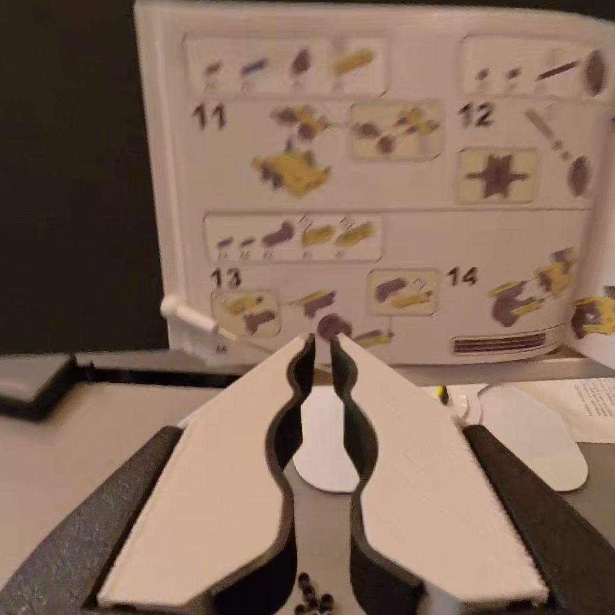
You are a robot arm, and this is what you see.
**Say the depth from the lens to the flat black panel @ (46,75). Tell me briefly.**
Roughly 16.8 centimetres.

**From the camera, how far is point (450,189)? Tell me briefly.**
Close to 18.5 centimetres.

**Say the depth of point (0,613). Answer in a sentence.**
I'd estimate 5.7 centimetres.

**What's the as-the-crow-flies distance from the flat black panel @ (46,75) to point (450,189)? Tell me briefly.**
Close to 14.3 centimetres.

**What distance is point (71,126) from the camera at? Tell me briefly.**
About 17.2 centimetres.

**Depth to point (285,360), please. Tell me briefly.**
Depth: 11.8 centimetres.

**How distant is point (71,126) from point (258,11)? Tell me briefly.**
~7.3 centimetres

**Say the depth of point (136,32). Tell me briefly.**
About 16.9 centimetres.

